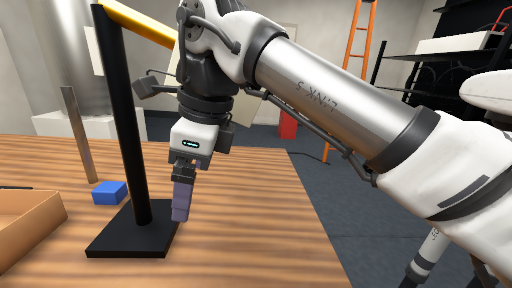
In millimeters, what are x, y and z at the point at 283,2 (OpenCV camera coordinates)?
(556, -2863, 3781)

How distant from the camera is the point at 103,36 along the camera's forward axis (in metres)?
0.321

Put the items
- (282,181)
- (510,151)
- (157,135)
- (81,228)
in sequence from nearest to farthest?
(510,151) → (81,228) → (282,181) → (157,135)

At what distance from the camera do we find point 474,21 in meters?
2.850

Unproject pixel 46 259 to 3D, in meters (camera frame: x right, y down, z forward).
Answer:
(-0.459, 0.253, 0.410)

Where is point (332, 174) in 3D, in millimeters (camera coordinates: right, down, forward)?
(1059, 422, 2587)

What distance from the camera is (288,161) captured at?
94.9 centimetres

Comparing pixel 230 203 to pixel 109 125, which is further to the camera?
pixel 109 125

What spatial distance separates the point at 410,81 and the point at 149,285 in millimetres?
4701

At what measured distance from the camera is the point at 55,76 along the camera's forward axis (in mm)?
1647

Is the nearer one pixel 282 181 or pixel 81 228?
pixel 81 228

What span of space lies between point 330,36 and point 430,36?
75.38 inches

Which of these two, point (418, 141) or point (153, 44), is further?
point (153, 44)

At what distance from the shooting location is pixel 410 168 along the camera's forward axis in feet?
0.369

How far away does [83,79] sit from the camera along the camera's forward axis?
66.63 inches

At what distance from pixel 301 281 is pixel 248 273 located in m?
0.117

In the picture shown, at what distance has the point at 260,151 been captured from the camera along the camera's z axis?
1035 mm

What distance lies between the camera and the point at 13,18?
2.193 meters

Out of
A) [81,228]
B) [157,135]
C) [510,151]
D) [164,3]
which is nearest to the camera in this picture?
[510,151]

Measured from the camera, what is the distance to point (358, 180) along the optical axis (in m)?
2.493

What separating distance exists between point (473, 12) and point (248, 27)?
4721 millimetres

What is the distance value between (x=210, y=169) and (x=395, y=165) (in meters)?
0.759

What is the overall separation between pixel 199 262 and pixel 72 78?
83.38 inches
